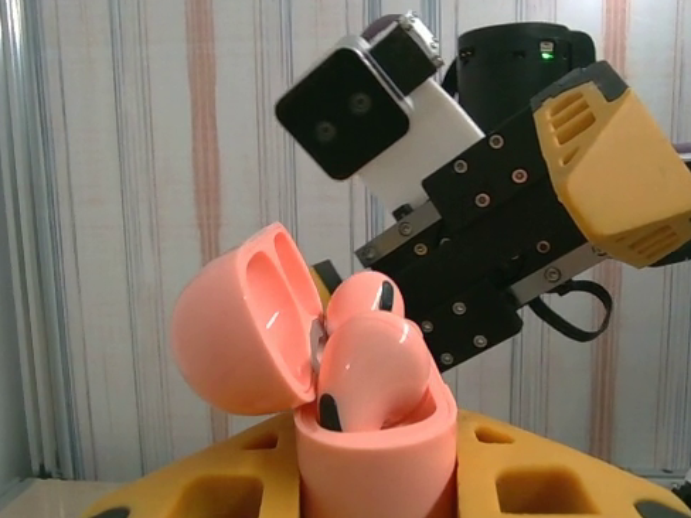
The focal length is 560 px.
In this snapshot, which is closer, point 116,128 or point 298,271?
point 298,271

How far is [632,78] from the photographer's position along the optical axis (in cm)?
66.6

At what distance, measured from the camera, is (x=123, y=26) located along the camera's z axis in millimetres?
733

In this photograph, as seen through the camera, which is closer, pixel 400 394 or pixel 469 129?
pixel 400 394

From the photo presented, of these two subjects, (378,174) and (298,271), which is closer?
(298,271)

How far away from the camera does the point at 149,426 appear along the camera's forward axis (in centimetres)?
82.1

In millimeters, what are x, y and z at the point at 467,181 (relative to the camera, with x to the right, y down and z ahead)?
(45, -28, 200)

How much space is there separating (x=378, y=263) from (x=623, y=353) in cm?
61.3

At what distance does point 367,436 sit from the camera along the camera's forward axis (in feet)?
0.221

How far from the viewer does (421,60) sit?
8.13 inches

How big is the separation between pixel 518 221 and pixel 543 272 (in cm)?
2.3

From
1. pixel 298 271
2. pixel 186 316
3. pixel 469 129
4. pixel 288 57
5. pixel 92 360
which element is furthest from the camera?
pixel 92 360

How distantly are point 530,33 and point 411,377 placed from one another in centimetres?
22.8

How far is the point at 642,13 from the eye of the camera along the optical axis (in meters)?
0.652

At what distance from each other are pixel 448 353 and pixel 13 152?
0.743 meters

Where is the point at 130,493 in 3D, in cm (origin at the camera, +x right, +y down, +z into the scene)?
(-2.6, 2.8, 6.9)

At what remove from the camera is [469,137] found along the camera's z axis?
217mm

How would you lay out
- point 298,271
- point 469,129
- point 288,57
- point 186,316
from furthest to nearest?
point 288,57 > point 469,129 > point 298,271 > point 186,316

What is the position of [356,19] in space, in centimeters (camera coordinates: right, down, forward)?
(1.4, -30.6, 69.5)

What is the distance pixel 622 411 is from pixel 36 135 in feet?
2.876

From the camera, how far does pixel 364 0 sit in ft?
2.269

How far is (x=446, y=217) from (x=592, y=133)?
8.4cm

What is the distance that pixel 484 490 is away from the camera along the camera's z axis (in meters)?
0.066
